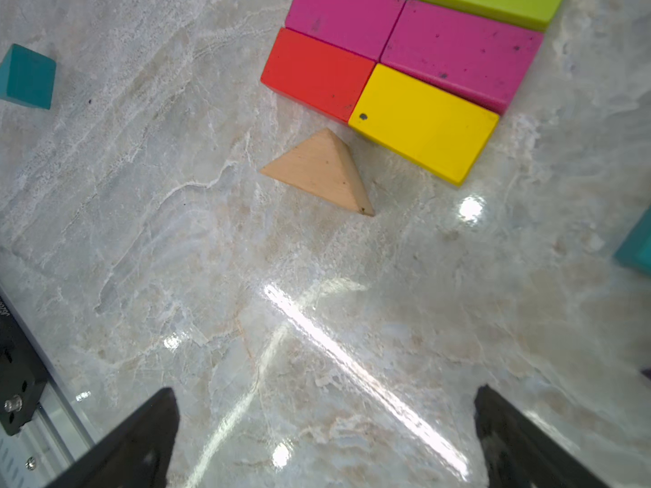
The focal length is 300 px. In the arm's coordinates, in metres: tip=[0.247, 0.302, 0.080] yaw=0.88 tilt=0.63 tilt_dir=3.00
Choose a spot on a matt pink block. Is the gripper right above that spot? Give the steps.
Matt pink block: pixel (471, 55)
Where the gripper would land: (379, 342)
Offset right in the picture ≈ 0.047 m
Offset up in the picture ≈ 0.124 m
Picture right, in the arm's axes = (cos(yaw), sin(yaw)) = (cos(0.88), sin(0.88)) = (0.637, 0.771)
Picture up, in the arm's axes = (-sin(yaw), cos(yaw)) = (-0.771, 0.637)
Move = offset right × picture right + offset up × picture up = 0.047 × (0.637, 0.771) + 0.124 × (-0.771, 0.637) = (-0.066, 0.115) m
Target = tip + move = (0.247, 0.302) + (-0.066, 0.115) = (0.181, 0.417) m
Length of the move = √((-0.066)² + 0.115²) = 0.133 m
Lined up (within 0.02 m)? 0.133 ≥ 0.02, so no
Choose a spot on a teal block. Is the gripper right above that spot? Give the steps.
Teal block: pixel (23, 81)
Where the gripper would land: (379, 342)
Offset right in the picture ≈ -0.295 m
Offset up in the picture ≈ 0.176 m
Picture right, in the arm's axes = (cos(yaw), sin(yaw)) = (cos(0.88), sin(0.88)) = (0.637, 0.771)
Picture up, in the arm's axes = (-sin(yaw), cos(yaw)) = (-0.771, 0.637)
Move = offset right × picture right + offset up × picture up = -0.295 × (0.637, 0.771) + 0.176 × (-0.771, 0.637) = (-0.324, -0.115) m
Target = tip + move = (0.247, 0.302) + (-0.324, -0.115) = (-0.077, 0.187) m
Length of the move = √((-0.324)² + (-0.115)²) = 0.344 m
Lined up (within 0.02 m)? 0.344 ≥ 0.02, so no
